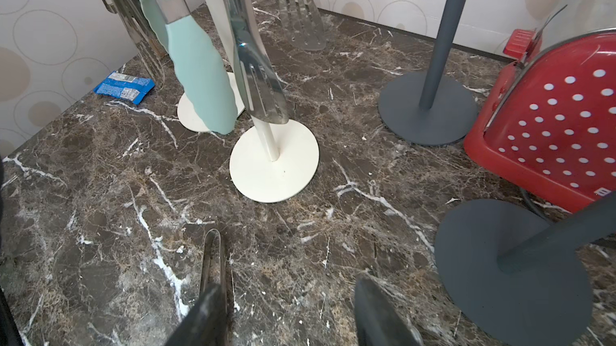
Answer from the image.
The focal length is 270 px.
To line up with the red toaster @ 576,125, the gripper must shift right.
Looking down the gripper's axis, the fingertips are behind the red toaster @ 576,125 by 16.2 cm.
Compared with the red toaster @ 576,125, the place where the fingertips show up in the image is lower.
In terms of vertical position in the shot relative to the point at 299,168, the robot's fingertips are further down.
